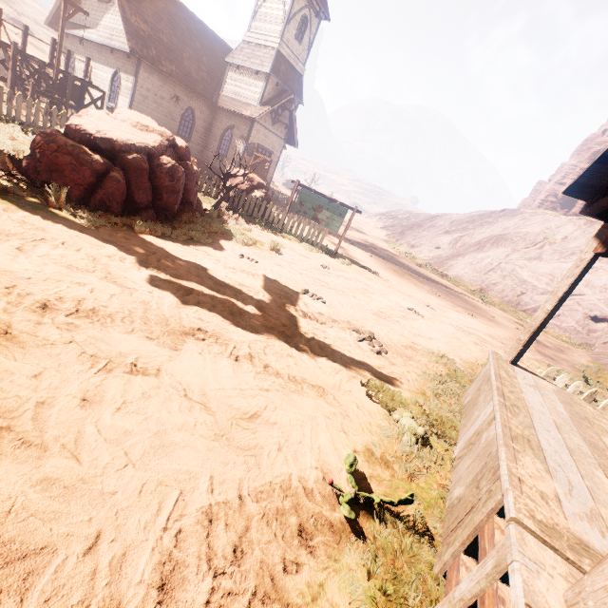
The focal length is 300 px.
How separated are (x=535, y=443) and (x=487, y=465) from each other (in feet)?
1.51

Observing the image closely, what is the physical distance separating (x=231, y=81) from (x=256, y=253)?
805 inches

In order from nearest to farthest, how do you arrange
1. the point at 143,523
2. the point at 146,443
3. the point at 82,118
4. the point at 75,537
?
the point at 75,537 → the point at 143,523 → the point at 146,443 → the point at 82,118

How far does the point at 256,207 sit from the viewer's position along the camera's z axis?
1338cm

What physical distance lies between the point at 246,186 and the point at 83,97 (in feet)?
37.3

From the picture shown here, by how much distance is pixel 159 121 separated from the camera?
66.7 feet

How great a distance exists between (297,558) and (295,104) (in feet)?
91.2

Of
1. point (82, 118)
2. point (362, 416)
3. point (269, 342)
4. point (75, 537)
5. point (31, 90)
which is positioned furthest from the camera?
point (31, 90)

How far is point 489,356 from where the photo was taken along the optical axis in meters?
4.77

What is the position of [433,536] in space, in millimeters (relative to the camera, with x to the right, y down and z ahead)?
(1071, 1919, 2512)

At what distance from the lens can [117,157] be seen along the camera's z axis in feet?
20.1

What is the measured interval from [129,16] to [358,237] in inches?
1021

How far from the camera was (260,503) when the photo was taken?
2.16 m

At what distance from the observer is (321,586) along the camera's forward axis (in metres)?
1.81

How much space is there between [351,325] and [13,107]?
1584cm

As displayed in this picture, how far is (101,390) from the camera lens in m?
2.45

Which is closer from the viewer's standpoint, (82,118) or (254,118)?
(82,118)

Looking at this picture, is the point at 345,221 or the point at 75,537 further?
the point at 345,221

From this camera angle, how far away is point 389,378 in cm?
482

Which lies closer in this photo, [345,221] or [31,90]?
[31,90]

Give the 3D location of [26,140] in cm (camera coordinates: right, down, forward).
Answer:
(-816, -481, 892)

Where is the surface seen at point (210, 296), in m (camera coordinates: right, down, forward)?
(-1.48, -0.11, 4.81)

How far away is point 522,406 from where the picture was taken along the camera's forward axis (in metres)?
3.27
